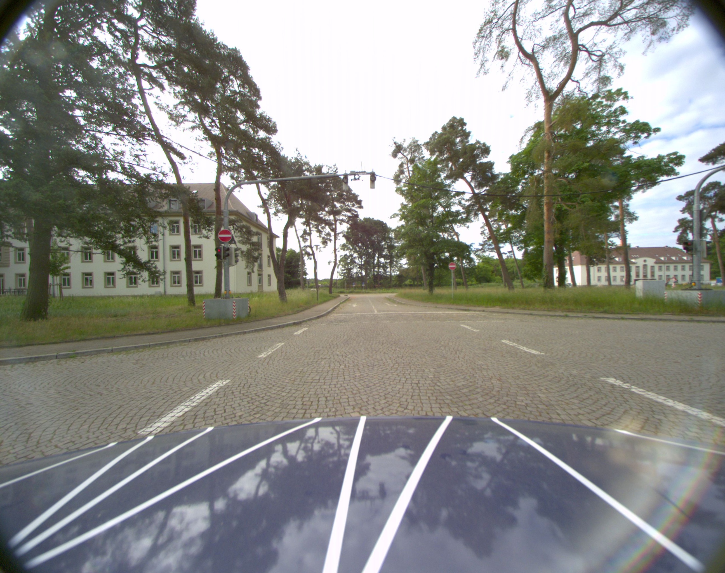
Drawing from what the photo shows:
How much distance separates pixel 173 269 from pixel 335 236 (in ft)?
74.7

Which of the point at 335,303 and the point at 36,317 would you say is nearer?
the point at 36,317

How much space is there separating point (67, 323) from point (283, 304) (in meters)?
10.0

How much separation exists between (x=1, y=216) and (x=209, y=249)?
29.9 metres

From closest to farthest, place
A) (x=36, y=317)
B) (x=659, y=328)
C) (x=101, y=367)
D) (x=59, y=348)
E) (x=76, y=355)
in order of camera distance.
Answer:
(x=101, y=367)
(x=76, y=355)
(x=59, y=348)
(x=659, y=328)
(x=36, y=317)

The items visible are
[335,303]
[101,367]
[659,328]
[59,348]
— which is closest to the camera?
[101,367]

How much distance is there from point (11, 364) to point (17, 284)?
48.3 m

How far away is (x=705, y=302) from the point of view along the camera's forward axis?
11.4 m

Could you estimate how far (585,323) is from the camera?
11.7 meters

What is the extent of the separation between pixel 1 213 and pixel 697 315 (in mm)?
25355

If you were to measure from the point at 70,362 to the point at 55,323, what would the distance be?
568cm

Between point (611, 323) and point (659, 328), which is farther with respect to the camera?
point (611, 323)

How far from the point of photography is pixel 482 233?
60.3m

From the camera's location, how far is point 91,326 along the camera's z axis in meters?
10.1

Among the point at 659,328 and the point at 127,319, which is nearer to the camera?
the point at 659,328

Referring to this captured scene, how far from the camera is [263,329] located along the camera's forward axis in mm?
10545

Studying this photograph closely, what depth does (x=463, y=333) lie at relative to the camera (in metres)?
9.04

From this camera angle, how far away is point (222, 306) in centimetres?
1111

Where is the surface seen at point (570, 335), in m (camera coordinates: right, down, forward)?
(6.86, 1.52, 8.45)

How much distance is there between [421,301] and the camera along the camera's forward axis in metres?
24.3

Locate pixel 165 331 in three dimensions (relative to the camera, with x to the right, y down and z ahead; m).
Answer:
(-7.35, 1.55, 9.41)

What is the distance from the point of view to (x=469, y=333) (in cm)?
893

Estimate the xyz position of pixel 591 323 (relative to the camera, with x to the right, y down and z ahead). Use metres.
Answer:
(10.21, 1.53, 11.44)
